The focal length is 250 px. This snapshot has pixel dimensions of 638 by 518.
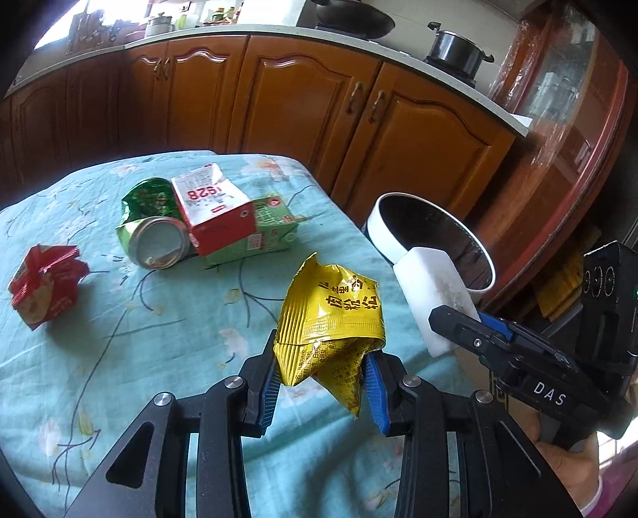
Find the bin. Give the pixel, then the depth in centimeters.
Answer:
[379,227], 27.6 centimeters

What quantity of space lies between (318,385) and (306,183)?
0.284 metres

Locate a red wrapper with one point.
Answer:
[44,279]

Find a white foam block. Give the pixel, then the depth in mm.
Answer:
(435, 287), 151 mm

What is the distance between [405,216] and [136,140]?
1.384 metres

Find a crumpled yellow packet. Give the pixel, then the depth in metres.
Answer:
(331, 315), 0.104 metres

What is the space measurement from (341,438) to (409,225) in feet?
1.134

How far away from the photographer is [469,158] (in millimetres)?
581

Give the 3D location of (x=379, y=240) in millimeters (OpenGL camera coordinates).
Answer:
(64, 35, -273)

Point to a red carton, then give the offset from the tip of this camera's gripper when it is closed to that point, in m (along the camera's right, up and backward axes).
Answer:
(217,215), offset (-0.075, 0.075, -0.033)

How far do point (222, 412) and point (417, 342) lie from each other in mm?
186

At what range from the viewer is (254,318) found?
185 mm

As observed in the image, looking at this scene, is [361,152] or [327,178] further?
[327,178]

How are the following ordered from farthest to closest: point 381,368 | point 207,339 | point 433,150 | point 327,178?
point 327,178 → point 433,150 → point 207,339 → point 381,368

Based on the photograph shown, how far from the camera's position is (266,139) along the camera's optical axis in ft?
2.478

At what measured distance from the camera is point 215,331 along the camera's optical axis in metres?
0.168

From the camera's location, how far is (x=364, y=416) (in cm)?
15.0

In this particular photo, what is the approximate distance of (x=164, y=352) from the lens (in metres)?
0.142

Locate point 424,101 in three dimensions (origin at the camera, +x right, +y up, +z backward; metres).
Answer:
(0.281, 0.475, -0.523)

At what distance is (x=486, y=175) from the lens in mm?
589

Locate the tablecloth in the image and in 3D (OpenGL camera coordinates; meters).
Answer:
(160,339), at (-0.119, -0.049, -0.147)

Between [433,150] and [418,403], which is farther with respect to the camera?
[433,150]

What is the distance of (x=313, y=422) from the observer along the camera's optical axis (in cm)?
13.9
